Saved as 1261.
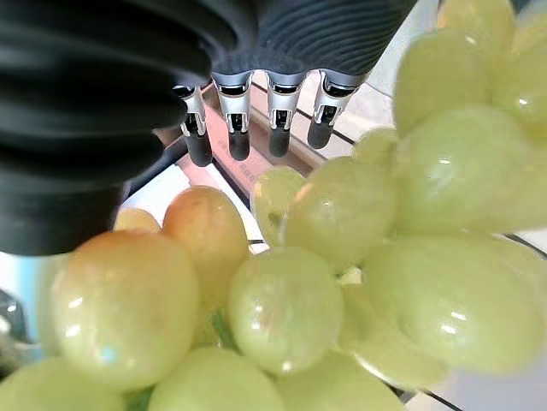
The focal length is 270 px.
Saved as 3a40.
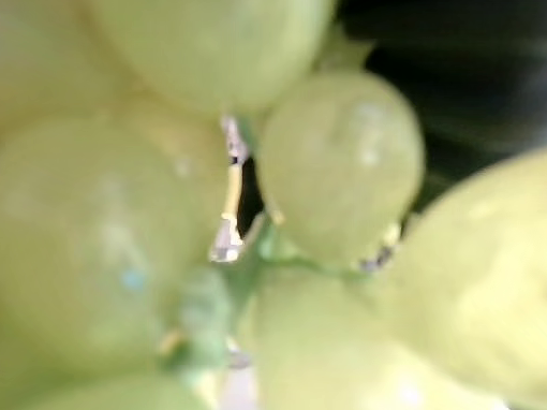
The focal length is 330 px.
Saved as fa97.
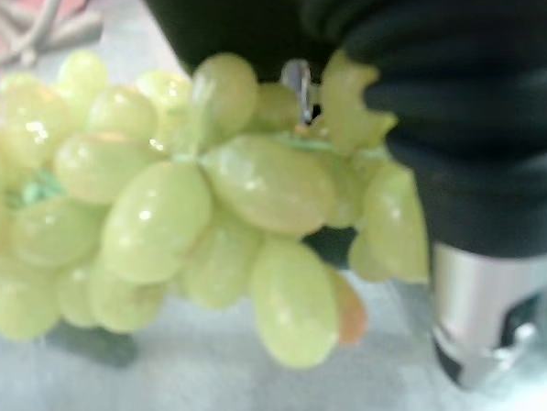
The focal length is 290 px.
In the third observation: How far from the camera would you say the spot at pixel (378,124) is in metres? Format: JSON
{"answer_m": 0.073}
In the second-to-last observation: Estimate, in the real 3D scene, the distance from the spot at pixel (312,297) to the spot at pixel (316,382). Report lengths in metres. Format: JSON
{"answer_m": 0.024}
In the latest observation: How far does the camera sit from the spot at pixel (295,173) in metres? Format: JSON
{"answer_m": 0.072}
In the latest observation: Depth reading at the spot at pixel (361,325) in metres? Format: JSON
{"answer_m": 0.084}
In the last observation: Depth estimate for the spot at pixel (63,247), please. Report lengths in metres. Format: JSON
{"answer_m": 0.081}
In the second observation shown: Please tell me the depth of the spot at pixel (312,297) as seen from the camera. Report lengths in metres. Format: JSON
{"answer_m": 0.077}
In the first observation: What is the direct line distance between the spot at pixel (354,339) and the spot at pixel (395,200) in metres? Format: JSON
{"answer_m": 0.038}
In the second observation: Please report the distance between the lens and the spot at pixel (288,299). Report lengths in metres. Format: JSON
{"answer_m": 0.077}
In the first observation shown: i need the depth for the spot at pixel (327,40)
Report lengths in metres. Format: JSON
{"answer_m": 0.078}
